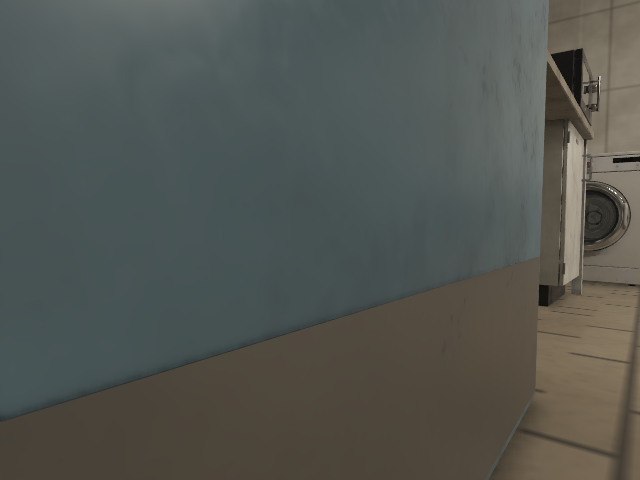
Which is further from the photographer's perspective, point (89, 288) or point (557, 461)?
point (557, 461)

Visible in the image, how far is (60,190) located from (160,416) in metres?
0.09

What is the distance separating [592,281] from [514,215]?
9.194ft

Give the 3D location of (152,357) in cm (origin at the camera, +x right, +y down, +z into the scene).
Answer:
(-6.1, 4.3, 15.8)

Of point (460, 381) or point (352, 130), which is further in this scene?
point (460, 381)

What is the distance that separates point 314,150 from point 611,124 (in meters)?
3.81

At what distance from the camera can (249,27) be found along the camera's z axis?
0.630 feet

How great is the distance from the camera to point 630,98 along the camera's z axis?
317.0 cm

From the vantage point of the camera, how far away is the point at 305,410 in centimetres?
23.3

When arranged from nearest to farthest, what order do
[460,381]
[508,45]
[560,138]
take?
1. [460,381]
2. [508,45]
3. [560,138]

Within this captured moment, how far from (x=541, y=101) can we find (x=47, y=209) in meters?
0.90

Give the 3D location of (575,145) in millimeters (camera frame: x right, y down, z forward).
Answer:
(1221, -452, 2070)

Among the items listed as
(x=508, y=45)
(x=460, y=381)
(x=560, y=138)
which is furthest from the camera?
(x=560, y=138)

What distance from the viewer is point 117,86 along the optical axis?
0.14m

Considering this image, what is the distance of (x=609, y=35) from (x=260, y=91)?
4024mm

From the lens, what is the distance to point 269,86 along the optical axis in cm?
20.4

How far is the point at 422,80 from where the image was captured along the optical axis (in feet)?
1.16

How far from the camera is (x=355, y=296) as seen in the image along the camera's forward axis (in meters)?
0.28

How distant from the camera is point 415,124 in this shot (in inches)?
13.56

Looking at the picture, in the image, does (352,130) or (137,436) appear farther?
(352,130)

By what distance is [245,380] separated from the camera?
19.5cm

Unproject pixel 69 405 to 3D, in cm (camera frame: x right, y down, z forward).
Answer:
(-7.7, 5.1, 13.3)

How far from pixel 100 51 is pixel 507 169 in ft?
1.91
